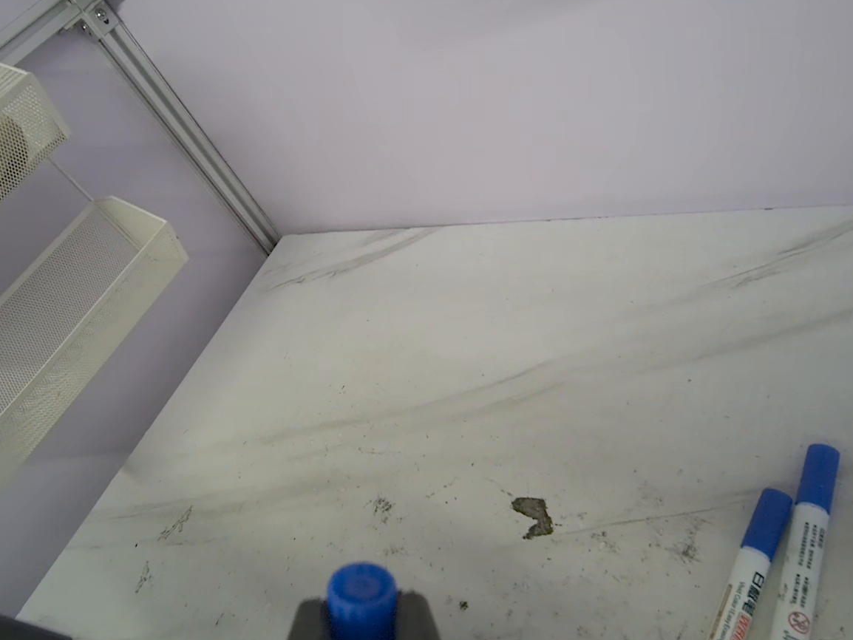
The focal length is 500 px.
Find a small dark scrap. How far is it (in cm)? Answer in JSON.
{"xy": [531, 508], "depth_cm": 34.4}
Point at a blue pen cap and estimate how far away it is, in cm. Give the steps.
Position in the image: (822, 458)
Opposite edges: (812, 504), (827, 445)
Span in pixels = sqrt((827 - 812)**2 + (504 - 445)**2) = 61 px
Actual span ~ 3.2 cm
Depth = focal length * actual span / span in pixels = 500 * 3.2 / 61 = 26.2 cm
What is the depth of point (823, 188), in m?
0.352
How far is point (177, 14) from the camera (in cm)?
56.7
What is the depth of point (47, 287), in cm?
58.7
